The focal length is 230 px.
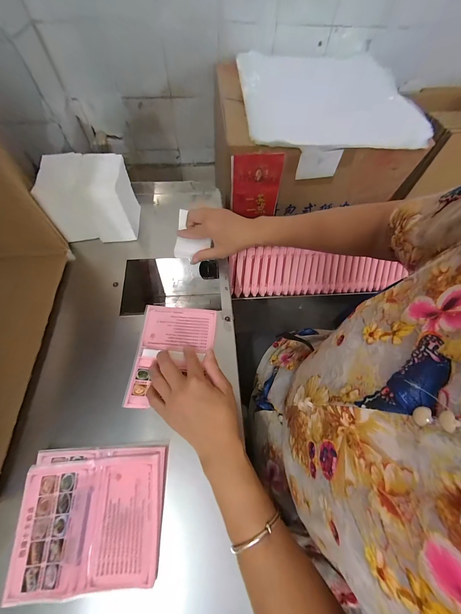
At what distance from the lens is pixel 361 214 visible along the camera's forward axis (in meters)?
0.37

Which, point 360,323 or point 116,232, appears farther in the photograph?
point 116,232

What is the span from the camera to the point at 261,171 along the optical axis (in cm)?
55.7

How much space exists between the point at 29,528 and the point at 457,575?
0.40 meters

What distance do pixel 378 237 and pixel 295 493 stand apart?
382 millimetres

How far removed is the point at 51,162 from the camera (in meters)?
0.40

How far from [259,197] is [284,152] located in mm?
121

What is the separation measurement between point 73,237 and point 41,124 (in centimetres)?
44.9

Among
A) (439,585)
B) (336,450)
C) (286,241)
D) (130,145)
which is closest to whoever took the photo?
(439,585)

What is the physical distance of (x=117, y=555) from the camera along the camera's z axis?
264 mm

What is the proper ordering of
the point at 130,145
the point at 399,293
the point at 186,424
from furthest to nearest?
1. the point at 130,145
2. the point at 186,424
3. the point at 399,293

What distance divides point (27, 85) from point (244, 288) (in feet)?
2.38

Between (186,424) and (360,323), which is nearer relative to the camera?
(360,323)

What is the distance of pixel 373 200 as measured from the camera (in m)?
0.68

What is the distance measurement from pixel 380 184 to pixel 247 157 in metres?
0.38

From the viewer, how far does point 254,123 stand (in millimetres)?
698

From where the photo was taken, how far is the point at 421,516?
0.427 feet

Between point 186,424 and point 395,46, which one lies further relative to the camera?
point 395,46

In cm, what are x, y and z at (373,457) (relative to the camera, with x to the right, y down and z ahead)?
(10.1, 10.7, 16.4)

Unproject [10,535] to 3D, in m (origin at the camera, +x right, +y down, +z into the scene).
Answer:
(-0.330, 0.344, 0.349)

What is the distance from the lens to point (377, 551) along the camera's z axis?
143 millimetres

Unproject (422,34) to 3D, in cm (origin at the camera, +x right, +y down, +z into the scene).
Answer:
(54.7, -77.8, 66.2)

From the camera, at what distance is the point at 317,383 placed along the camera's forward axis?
0.25 meters
